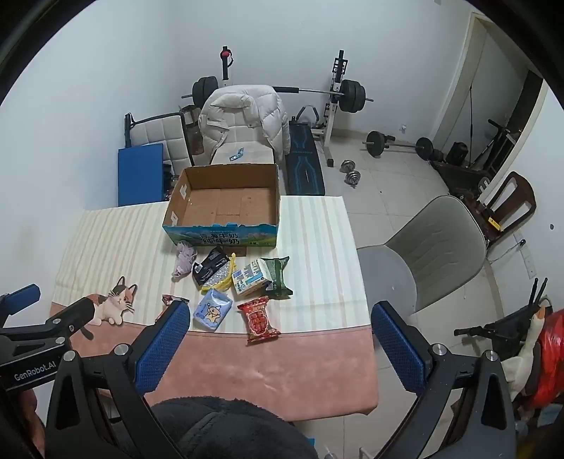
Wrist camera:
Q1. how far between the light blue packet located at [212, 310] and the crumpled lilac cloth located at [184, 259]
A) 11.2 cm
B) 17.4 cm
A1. B

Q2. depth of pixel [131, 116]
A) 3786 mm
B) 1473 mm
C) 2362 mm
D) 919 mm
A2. D

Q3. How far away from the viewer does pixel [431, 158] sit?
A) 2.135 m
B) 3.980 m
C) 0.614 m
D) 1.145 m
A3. A

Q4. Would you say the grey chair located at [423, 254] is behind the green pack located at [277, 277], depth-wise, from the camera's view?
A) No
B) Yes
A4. B

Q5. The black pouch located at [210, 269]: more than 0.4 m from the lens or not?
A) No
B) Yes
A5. B

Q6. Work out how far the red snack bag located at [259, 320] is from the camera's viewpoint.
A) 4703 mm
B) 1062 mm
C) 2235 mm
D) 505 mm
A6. D

